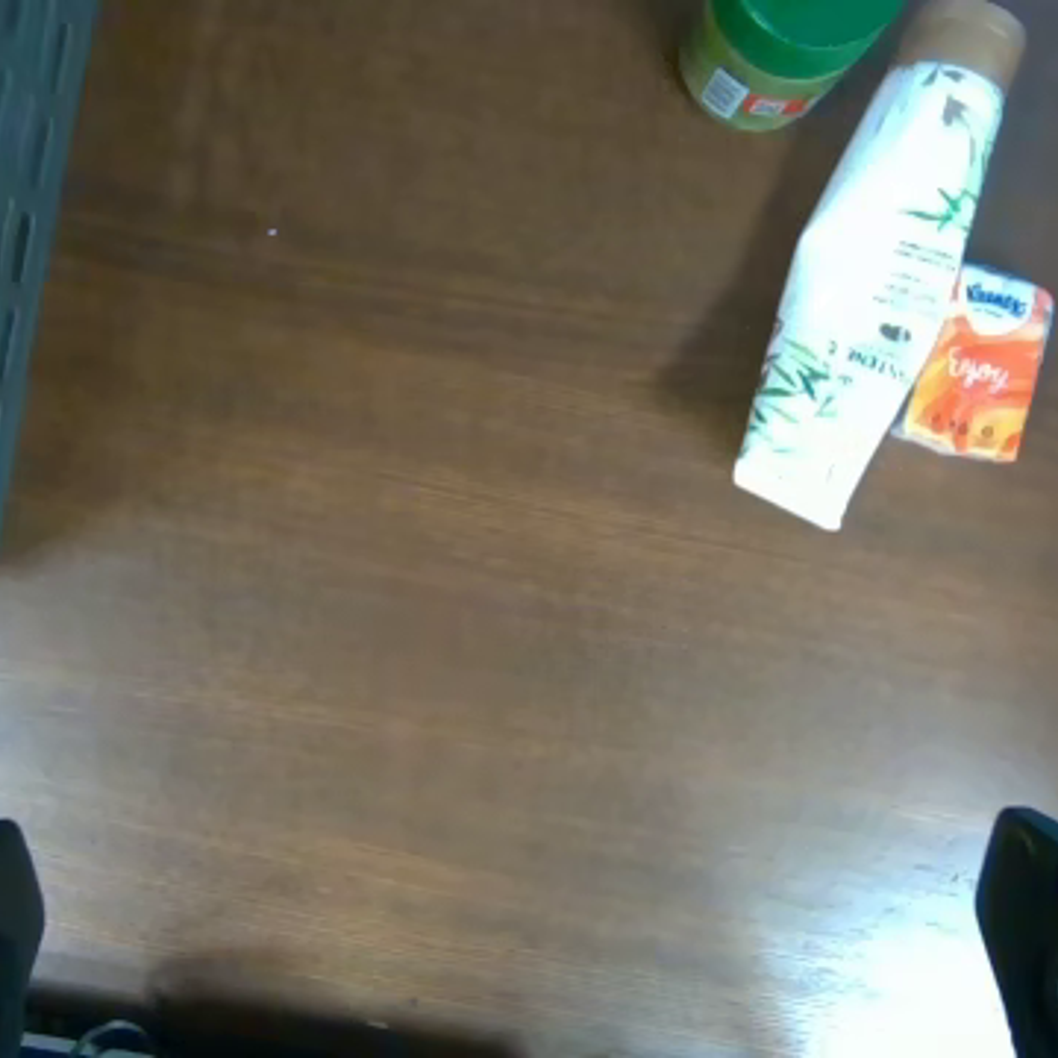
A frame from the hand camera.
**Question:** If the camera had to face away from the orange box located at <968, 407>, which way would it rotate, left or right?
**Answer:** Left

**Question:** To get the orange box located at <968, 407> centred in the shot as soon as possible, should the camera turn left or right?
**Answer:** Right

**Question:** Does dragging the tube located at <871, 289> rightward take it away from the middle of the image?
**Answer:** Yes

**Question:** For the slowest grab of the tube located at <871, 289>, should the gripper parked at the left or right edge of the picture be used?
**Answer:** Left

